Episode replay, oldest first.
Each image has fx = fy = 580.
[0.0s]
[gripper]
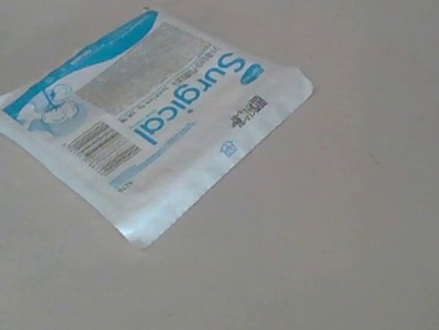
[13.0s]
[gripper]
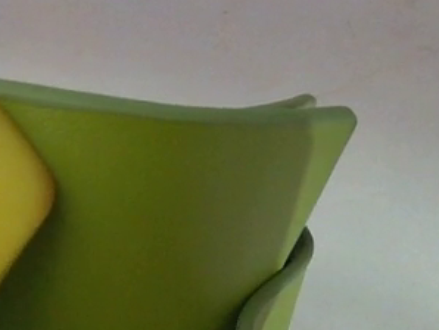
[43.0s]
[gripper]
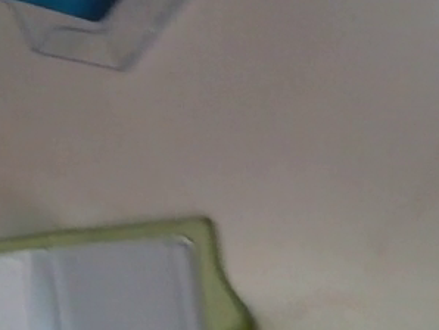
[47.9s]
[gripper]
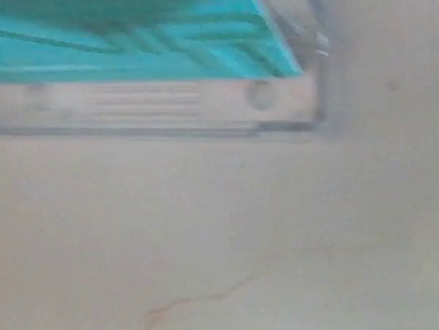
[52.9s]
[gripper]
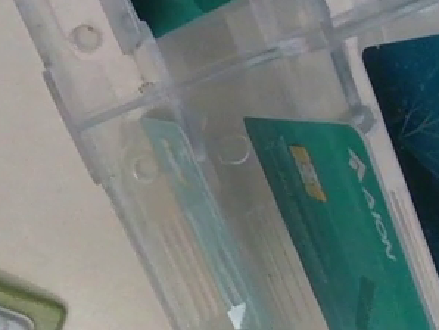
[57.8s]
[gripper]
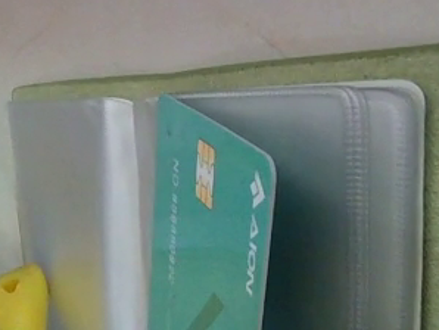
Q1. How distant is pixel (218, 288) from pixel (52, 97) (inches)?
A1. about 3.9 inches

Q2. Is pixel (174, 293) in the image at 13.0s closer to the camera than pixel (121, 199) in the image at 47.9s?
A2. yep

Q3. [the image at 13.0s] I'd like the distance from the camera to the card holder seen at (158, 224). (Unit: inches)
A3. about 3.1 inches

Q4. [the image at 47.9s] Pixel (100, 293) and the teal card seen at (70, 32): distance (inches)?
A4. about 3.2 inches

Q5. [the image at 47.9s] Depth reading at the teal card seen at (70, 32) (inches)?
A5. about 4.5 inches

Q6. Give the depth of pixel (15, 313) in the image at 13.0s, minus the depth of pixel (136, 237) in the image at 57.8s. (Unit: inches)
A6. -3.1 inches

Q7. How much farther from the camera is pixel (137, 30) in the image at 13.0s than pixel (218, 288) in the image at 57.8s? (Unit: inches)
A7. 5.4 inches

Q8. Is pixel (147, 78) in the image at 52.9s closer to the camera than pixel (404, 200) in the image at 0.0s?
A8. yep

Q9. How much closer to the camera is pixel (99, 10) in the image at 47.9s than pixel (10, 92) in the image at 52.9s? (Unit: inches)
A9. 2.0 inches

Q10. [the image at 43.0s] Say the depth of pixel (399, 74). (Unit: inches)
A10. about 5.1 inches

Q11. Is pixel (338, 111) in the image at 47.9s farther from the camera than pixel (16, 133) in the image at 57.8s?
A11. nope

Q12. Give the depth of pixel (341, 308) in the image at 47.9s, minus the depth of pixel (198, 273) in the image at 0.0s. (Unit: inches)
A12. -1.9 inches

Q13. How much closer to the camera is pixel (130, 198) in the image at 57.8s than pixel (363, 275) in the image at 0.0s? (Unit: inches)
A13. 1.1 inches

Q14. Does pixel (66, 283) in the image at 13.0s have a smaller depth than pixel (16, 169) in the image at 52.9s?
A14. yep

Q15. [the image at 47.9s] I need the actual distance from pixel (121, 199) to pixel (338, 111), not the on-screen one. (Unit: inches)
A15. about 2.5 inches

